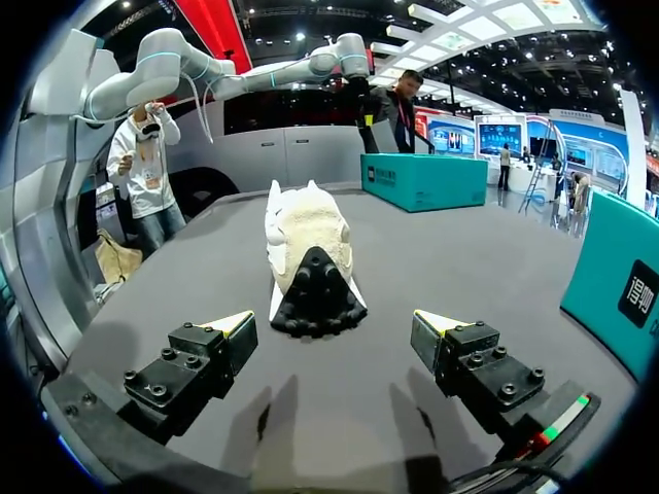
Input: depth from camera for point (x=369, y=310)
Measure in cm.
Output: 20.9 cm.
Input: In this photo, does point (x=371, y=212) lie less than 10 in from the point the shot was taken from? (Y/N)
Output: N.
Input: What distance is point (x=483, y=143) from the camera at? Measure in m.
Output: 5.484 m.
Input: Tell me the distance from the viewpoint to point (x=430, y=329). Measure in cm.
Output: 8.0 cm.
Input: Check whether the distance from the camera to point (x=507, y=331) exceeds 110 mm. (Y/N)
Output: Y.
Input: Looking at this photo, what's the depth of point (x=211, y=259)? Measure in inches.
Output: 13.1 in.
